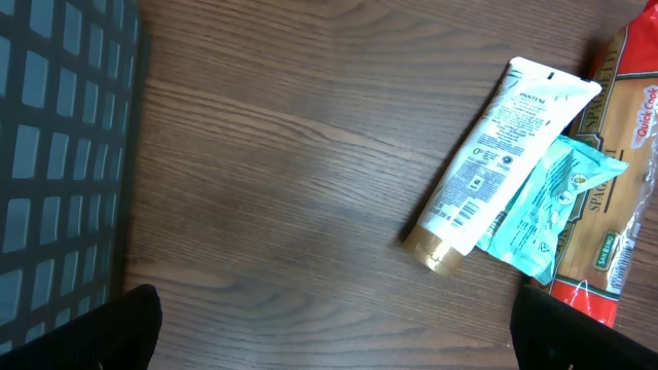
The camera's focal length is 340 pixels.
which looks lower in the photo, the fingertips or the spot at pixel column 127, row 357 the spot at pixel column 127, row 357
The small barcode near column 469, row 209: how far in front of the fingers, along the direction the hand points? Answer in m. 0.165 m
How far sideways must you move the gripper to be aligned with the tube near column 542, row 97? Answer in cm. 18.4 cm to the right
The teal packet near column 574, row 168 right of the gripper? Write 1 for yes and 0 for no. 1
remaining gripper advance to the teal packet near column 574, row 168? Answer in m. 0.186 m
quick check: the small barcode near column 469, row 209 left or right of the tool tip right
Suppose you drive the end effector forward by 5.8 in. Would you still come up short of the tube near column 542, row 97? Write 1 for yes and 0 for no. 1
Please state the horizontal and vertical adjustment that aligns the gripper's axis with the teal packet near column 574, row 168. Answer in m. 0.205 m to the right, 0.037 m down
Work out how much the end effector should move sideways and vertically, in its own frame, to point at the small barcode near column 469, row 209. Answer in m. 0.114 m to the right, 0.064 m down
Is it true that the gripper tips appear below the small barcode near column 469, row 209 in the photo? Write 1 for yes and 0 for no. 1
